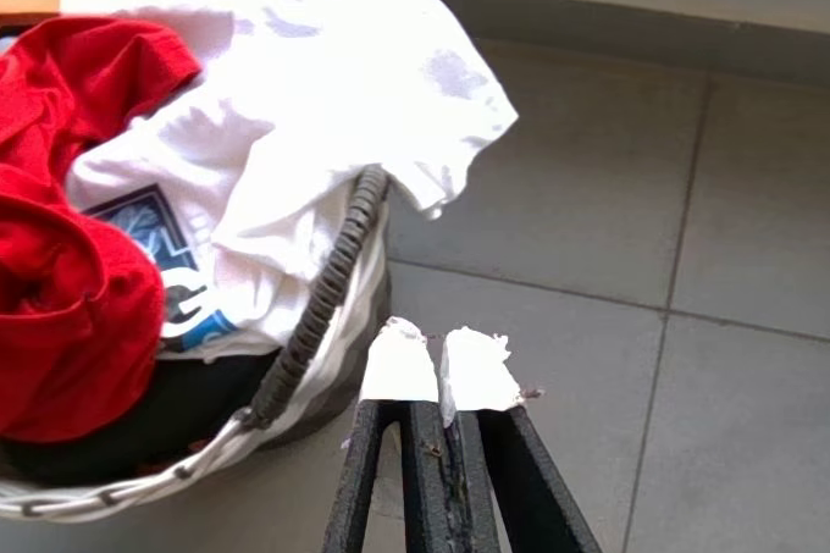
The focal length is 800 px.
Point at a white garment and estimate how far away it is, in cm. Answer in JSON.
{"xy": [344, 84], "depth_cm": 41.0}
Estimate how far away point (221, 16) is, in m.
0.430
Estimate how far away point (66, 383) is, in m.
0.415
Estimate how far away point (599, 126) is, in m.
0.769
